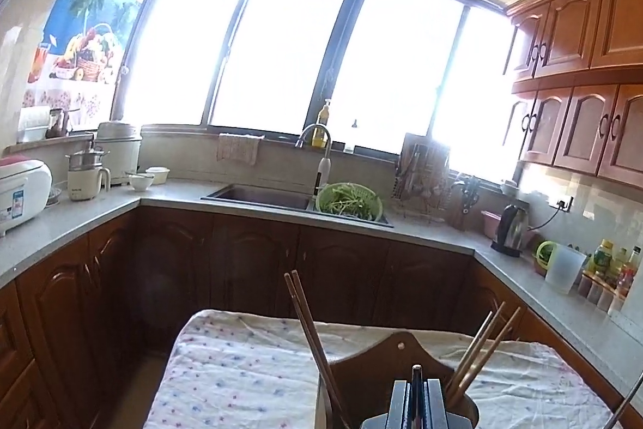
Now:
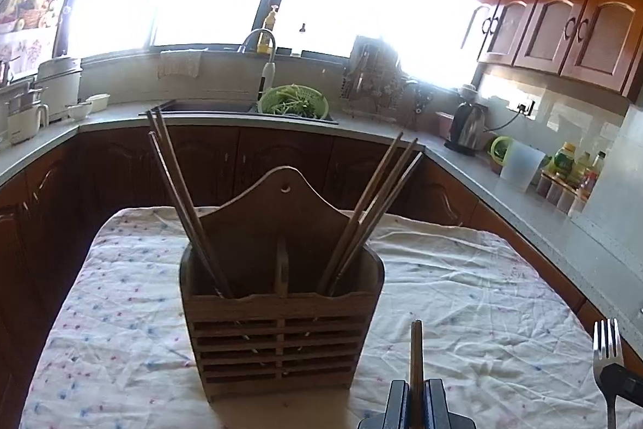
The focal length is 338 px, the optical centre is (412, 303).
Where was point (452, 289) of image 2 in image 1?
[511, 403]
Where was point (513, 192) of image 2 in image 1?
[557, 295]
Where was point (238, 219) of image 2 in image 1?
[362, 369]
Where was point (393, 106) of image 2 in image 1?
[442, 207]
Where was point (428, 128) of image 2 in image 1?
[474, 228]
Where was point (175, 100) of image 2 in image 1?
[233, 185]
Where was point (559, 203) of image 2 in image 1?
[599, 302]
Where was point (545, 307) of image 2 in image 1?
[589, 412]
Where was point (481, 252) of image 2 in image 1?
[534, 364]
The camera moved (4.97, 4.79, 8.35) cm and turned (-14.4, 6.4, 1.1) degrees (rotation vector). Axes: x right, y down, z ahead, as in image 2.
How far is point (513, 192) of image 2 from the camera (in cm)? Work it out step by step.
In image 1: (557, 295)
Lens distortion: too large to triangulate
Depth ≈ 100.1 cm
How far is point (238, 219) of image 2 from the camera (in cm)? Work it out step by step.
In image 1: (362, 369)
Lens distortion: too large to triangulate
Depth ≈ 22.6 cm
